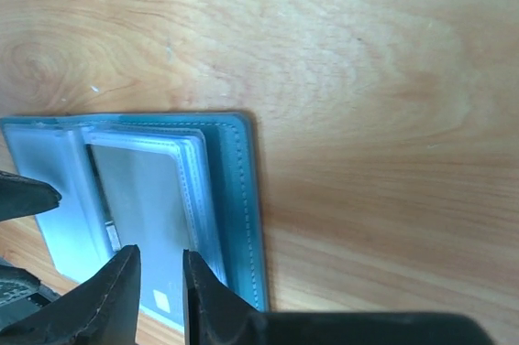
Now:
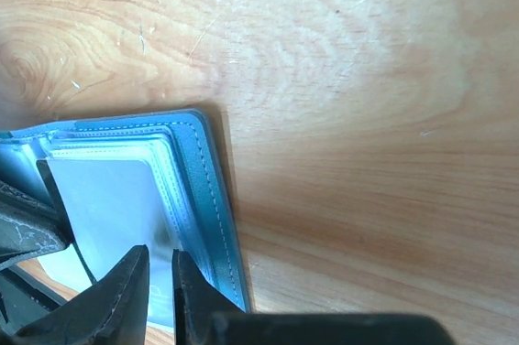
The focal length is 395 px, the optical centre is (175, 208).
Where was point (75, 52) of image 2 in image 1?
[97, 58]
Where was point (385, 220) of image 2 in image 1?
[391, 220]
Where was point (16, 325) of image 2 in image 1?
[3, 323]
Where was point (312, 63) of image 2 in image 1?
[333, 82]
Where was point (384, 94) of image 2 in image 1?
[397, 112]
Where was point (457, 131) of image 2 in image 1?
[458, 145]
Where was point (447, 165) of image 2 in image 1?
[449, 174]
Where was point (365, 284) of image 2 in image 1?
[369, 277]
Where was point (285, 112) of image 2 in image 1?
[305, 123]
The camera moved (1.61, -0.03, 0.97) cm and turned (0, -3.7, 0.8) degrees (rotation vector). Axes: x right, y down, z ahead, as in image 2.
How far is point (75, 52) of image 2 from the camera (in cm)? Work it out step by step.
In image 1: (97, 58)
Lens distortion: small
Without the rotation = (97, 58) rotated by (0, 3.7, -0.8) degrees = (121, 61)
Disparity in x = 121 − 75 = 46 px
Pixels from centre = 121 − 175 = -54 px
Depth = (focal length × move right − pixels from centre × move ahead) ÷ disparity = (395 × 1.61 − (-54) × 0.97) ÷ 46 = (635.95 − (-52.38)) ÷ 46 = 688.33 ÷ 46 = 15.0 cm
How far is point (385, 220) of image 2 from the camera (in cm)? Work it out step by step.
In image 1: (391, 220)
Lens distortion: small
Without the rotation = (391, 220) rotated by (0, 3.7, -0.8) degrees = (426, 217)
Disparity in x = 426 − 385 = 41 px
Pixels from centre = 426 − 175 = 251 px
Depth = (focal length × move right − pixels from centre × move ahead) ÷ disparity = (395 × 1.61 − 251 × 0.97) ÷ 41 = (635.95 − 243.47) ÷ 41 = 392.48 ÷ 41 = 9.6 cm
